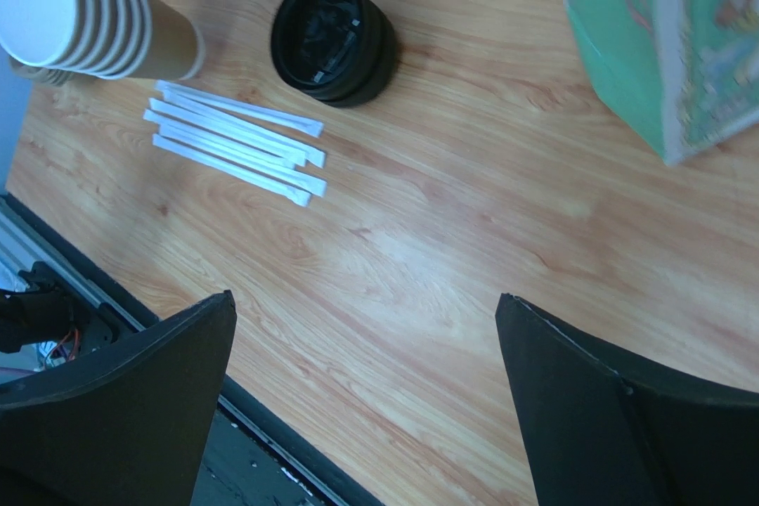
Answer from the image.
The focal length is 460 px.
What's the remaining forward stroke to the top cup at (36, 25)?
about 0.26 metres

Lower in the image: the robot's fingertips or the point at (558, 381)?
the point at (558, 381)

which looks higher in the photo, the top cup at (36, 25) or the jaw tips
the top cup at (36, 25)

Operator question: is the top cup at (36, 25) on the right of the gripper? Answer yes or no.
no

